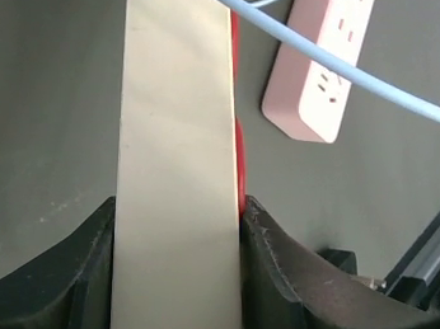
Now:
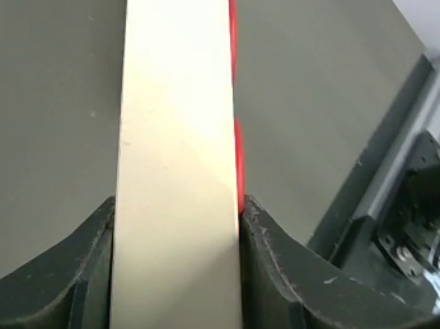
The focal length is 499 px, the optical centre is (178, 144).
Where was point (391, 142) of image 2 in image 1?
out of view
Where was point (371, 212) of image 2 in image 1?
[427, 277]
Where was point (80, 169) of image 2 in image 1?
hidden
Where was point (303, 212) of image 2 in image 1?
[374, 264]
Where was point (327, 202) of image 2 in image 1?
[396, 257]
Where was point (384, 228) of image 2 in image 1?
[433, 299]
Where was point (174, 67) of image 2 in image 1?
moved
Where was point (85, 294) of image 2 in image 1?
on the gripper
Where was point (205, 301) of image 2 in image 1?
moved
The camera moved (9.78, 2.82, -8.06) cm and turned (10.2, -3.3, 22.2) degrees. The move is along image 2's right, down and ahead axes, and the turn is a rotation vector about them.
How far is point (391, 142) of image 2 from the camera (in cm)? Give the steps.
Match in image 1: out of view, so can't triangulate
Depth by eye ≈ 56.1 cm
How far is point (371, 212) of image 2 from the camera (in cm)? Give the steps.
Match in image 1: (427, 277)
Lens distortion: small
Corrected for the turn = (427, 277) rotated by (-10.2, 3.3, -22.2) degrees = (529, 260)
Parallax in x = 529 − 371 = 158 px
Pixels from centre = 529 − 178 = 351 px
Depth = (focal length × move right − pixels from centre × move ahead) ÷ parallax = (499 × 9.78 − 351 × (-8.06)) ÷ 158 = (4880.22 − (-2829.06)) ÷ 158 = 7709.28 ÷ 158 = 48.8 cm
